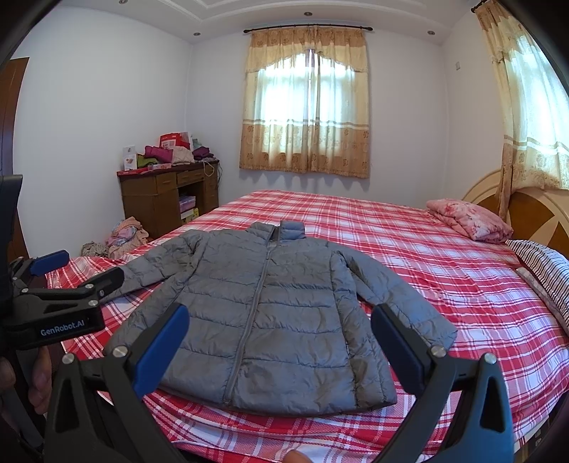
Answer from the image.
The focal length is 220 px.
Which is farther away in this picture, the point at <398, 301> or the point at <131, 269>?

The point at <131, 269>

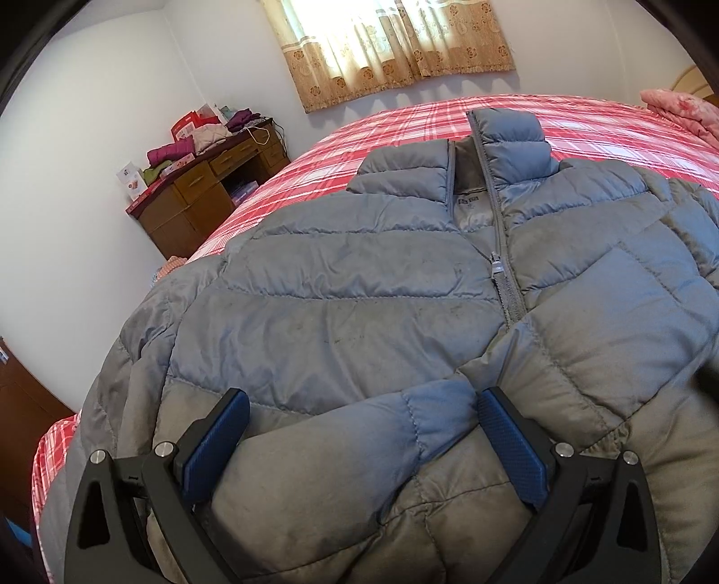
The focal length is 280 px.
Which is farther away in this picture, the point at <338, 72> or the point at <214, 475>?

The point at <338, 72>

